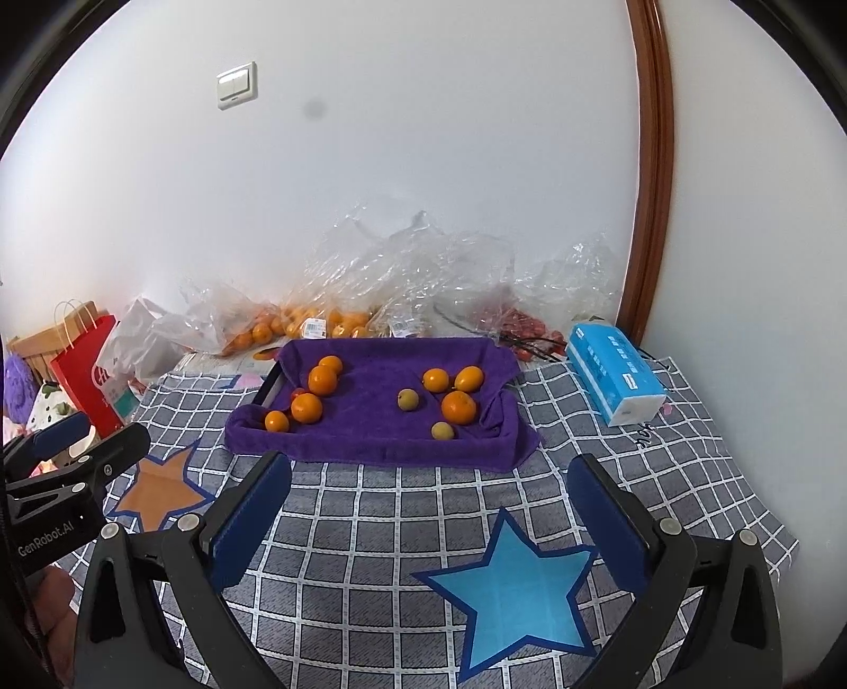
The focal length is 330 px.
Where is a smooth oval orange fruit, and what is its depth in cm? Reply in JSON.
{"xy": [457, 405], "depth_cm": 38.1}
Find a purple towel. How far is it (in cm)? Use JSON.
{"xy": [363, 426], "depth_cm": 39.3}
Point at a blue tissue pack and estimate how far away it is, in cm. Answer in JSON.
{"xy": [628, 393], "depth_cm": 34.0}
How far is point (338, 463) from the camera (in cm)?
34.7
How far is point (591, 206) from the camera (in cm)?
52.9
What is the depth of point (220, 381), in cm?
46.9
